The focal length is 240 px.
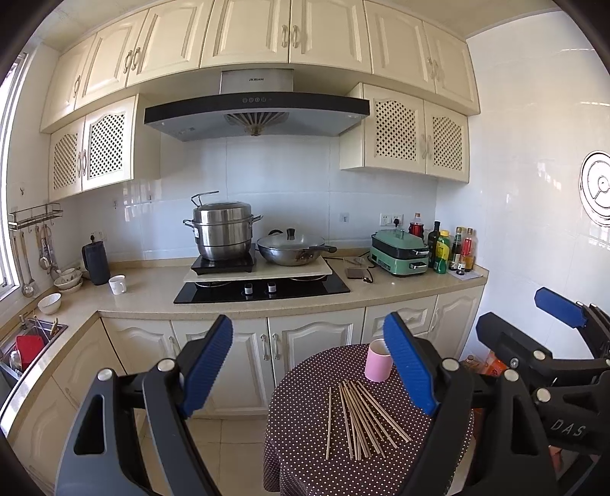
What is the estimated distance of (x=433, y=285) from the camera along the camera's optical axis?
1011mm

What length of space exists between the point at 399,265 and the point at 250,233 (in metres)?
0.734

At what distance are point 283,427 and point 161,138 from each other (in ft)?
4.896

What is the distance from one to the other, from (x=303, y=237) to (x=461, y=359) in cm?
131.6

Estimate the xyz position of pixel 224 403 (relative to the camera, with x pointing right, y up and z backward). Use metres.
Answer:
(-0.433, -0.775, -0.995)

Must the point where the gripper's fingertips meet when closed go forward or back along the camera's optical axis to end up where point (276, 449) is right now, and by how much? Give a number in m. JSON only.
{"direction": "forward", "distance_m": 0.260}

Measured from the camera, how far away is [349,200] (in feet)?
4.525

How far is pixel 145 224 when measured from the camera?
1.198 metres

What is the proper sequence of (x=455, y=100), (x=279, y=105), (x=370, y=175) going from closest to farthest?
(x=279, y=105), (x=455, y=100), (x=370, y=175)

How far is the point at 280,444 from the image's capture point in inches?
15.95

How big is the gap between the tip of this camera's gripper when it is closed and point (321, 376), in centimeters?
60.2

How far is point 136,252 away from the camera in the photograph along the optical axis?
1235mm

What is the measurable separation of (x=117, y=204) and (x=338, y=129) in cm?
141.7

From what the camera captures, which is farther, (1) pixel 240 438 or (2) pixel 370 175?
(2) pixel 370 175

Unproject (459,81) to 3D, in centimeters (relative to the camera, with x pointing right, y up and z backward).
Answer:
(85.7, 97.4, -82.4)

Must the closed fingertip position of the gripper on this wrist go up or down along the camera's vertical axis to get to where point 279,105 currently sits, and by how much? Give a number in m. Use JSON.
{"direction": "up", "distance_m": 0.570}

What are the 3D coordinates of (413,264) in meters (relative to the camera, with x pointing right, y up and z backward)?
(0.521, -0.045, -1.068)

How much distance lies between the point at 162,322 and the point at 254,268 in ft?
1.565

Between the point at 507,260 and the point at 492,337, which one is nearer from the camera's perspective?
the point at 492,337

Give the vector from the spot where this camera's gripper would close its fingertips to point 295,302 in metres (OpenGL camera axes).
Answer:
(-0.045, -0.149, -0.776)

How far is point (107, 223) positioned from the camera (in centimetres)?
113.0

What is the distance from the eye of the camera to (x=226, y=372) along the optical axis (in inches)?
36.54

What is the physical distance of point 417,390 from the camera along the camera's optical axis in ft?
0.259

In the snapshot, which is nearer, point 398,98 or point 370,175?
point 398,98

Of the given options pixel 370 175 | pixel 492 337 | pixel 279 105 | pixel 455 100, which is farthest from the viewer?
pixel 370 175

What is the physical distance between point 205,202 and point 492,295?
1.737 metres

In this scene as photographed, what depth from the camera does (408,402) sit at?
0.506 m
